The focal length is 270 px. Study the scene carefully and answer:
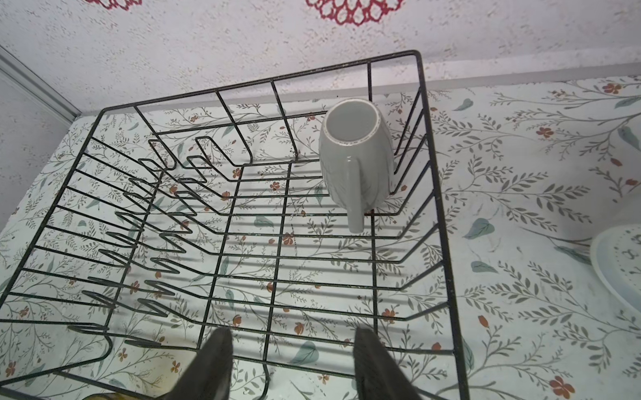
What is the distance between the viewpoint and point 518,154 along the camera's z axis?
34.5 cm

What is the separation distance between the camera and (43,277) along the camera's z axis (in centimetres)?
42.1

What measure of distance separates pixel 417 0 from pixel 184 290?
1.491 feet

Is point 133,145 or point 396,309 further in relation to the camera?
point 133,145

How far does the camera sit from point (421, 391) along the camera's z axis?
267mm

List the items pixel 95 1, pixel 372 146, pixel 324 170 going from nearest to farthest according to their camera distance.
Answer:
pixel 372 146 → pixel 324 170 → pixel 95 1

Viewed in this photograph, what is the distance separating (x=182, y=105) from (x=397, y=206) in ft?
1.518

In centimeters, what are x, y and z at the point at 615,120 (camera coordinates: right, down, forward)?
(32.7, -8.3, 34.0)

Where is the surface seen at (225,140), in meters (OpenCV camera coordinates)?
(-0.170, -0.099, 0.462)

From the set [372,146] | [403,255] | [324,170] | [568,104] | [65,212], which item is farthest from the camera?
[65,212]

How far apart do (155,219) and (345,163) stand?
34.2 cm

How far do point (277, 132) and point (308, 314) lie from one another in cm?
26.6

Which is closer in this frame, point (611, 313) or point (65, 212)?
point (611, 313)

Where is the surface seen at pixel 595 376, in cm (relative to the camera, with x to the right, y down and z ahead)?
(22.1, 13.4, 25.2)

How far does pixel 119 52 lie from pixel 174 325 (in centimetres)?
46.9

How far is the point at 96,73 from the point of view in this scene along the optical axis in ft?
1.684

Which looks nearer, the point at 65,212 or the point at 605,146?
the point at 605,146

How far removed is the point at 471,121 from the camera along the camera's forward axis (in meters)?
0.377

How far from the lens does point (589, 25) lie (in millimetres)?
366

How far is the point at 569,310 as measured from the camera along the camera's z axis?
0.274 meters

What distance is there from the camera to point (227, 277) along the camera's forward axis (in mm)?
351

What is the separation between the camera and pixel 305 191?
0.383m

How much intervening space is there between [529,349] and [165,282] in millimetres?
415
